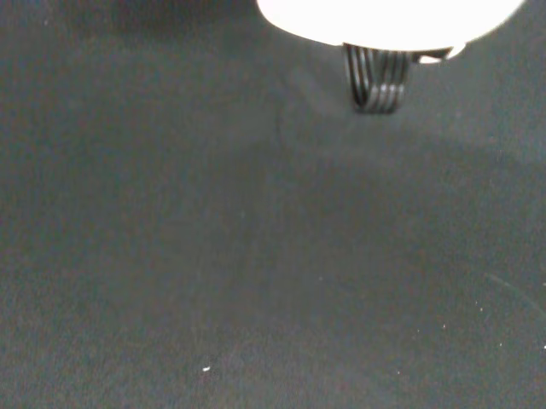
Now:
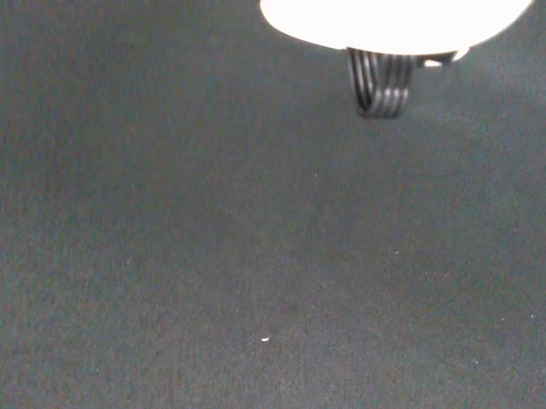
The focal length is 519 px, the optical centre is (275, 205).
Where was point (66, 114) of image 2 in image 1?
[11, 176]
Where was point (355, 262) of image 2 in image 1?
[283, 289]
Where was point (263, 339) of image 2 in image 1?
[204, 369]
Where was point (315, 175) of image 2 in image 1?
[242, 214]
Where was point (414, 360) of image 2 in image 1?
[342, 375]
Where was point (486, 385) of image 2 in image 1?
[408, 392]
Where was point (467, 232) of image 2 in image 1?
[378, 255]
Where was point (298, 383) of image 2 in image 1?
[239, 407]
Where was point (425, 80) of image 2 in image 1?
[331, 126]
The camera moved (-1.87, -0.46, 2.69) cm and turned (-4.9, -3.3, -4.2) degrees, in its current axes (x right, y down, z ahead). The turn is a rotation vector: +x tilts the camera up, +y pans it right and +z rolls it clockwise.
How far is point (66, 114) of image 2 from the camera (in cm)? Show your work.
Same point in image 1: (11, 176)
Lens distortion: small
Without the rotation = (11, 176) rotated by (4.9, 3.3, 4.2) degrees = (50, 115)
Parallax in x = 50 - 66 = -16 px
Pixels from centre = 50 - 275 = -225 px
Depth = (focal length * move right - pixels from centre * move ahead) / parallax = (519 * (-1.87) - (-225) * 2.69) / (-16) = (-970.53 - (-605.25)) / (-16) = -365.28 / (-16) = 22.8 cm
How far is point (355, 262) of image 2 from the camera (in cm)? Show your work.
Same point in image 1: (283, 289)
Lens distortion: small
Without the rotation = (283, 289) rotated by (4.9, 3.3, 4.2) degrees = (308, 246)
Parallax in x = 308 - 355 = -47 px
Pixels from centre = 308 - 275 = 33 px
Depth = (focal length * move right - pixels from centre * move ahead) / parallax = (519 * (-1.87) - 33 * 2.69) / (-47) = (-970.53 - 88.77) / (-47) = -1059.3 / (-47) = 22.5 cm
